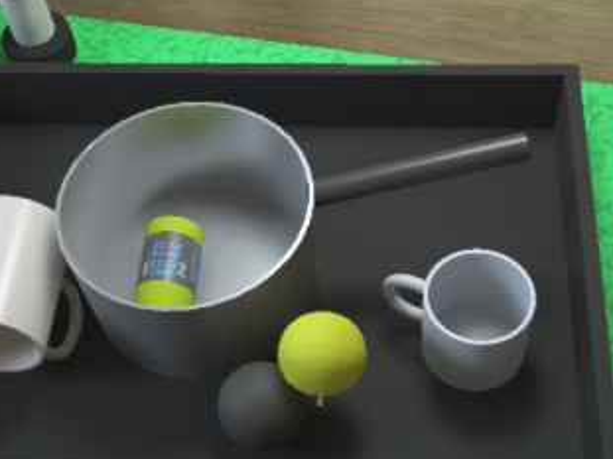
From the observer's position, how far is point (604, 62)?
42.12 inches

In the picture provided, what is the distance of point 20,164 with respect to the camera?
0.978 meters

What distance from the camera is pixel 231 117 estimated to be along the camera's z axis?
2.805 ft

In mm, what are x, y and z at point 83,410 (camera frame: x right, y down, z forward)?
(-178, 145, 825)

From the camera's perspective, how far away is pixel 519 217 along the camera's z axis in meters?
0.903

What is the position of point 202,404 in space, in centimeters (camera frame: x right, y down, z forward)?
(-8.3, 14.0, 82.1)

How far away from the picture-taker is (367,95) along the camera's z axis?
0.939m

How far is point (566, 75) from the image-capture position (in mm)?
899

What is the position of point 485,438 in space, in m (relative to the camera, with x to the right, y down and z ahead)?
(0.139, 0.161, 0.787)

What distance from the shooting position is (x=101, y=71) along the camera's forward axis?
94.0 centimetres

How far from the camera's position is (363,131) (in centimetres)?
97.3

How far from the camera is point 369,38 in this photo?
112.4 cm
